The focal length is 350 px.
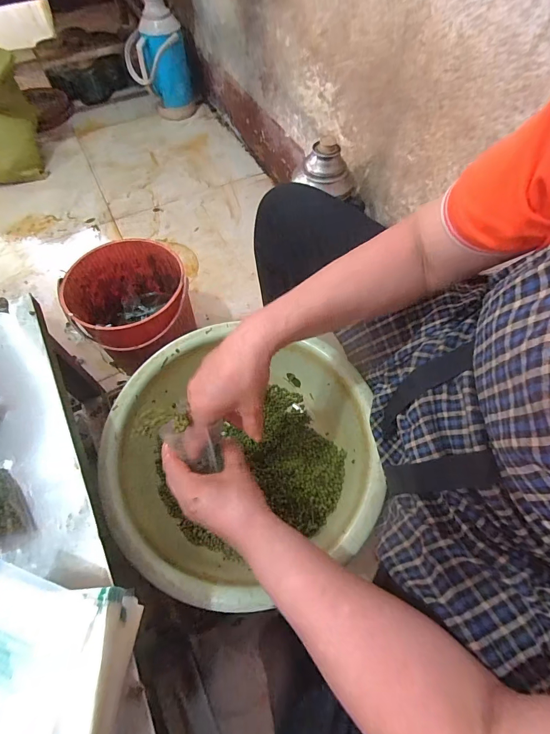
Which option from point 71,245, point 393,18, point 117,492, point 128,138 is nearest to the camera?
point 117,492

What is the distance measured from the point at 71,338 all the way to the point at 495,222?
1.049 meters

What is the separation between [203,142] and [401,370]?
1.574m

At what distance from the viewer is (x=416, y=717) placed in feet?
0.734

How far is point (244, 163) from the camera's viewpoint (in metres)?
1.446

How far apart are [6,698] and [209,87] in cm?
201.6

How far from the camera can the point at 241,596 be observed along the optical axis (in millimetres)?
400

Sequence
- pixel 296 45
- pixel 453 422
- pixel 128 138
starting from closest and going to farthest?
pixel 453 422 < pixel 296 45 < pixel 128 138

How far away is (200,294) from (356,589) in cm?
97.7

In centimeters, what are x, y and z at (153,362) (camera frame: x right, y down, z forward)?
(-18.8, -0.6, 54.1)

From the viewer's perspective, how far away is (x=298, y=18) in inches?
34.99

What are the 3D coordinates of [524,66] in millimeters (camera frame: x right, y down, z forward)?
(357, -429, 500)

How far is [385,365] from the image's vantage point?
0.474 m

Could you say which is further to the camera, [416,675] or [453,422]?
[453,422]

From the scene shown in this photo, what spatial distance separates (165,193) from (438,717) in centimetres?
155.9

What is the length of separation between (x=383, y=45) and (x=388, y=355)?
2.183 ft

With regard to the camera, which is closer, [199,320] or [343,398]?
[343,398]

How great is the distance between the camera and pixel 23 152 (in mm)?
1330

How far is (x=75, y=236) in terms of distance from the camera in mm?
1239

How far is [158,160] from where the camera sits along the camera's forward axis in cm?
150.3

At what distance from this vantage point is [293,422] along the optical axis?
623 mm

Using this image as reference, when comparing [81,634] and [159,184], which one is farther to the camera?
[159,184]

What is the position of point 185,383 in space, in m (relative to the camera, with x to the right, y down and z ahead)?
(-0.152, 0.028, 0.591)
